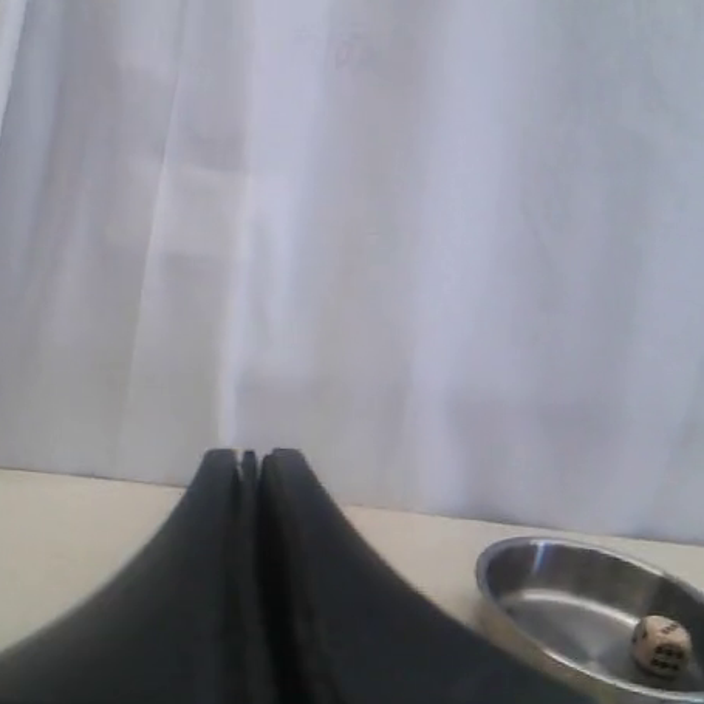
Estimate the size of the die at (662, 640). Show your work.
Real size ~ 3.9 cm
Edges: (647, 672), (673, 621)
Apparent size = sqrt((673 - 647)**2 + (672 - 621)**2) = 57 px
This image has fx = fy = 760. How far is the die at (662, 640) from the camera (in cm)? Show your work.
Depth = focal length * real size / apparent size = 760 * 3.9 / 57 = 52.0 cm
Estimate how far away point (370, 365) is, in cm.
69.1
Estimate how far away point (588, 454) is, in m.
0.727
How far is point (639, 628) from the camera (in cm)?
54.1
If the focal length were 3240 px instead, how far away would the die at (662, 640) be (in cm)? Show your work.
Depth = focal length * real size / apparent size = 3240 * 3.9 / 57 = 221.7 cm
